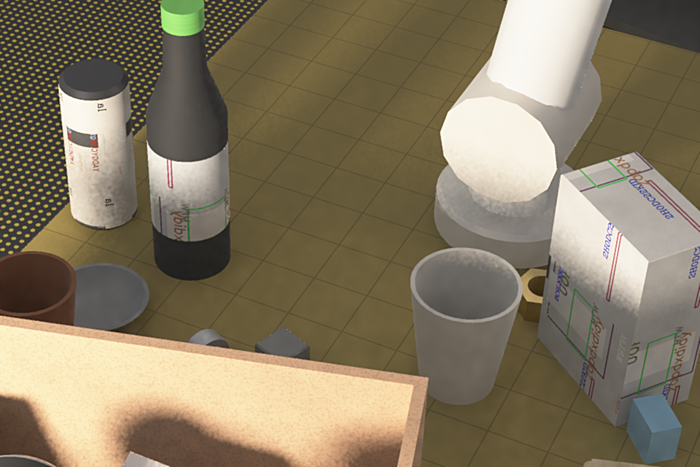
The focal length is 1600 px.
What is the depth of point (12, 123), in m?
2.531
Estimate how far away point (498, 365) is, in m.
1.136
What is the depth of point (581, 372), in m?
1.154
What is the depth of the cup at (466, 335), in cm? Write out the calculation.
True span ≈ 11.1 cm
Edges: (466, 248), (466, 403)
Span in pixels = 403 − 248 = 155 px
Depth = focal length × true span / span in pixels = 1600 × 11.1 / 155 = 114.6 cm
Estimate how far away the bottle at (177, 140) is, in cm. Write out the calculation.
True span ≈ 5.8 cm
Edges: (147, 141), (227, 139)
Span in pixels = √((227 − 147)² + (141 − 139)²) = 80 px
Depth = focal length × true span / span in pixels = 1600 × 5.8 / 80 = 116.0 cm
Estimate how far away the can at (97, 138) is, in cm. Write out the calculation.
True span ≈ 13.9 cm
Edges: (91, 59), (105, 229)
Span in pixels = √((105 − 91)² + (229 − 59)²) = 171 px
Depth = focal length × true span / span in pixels = 1600 × 13.9 / 171 = 130.1 cm
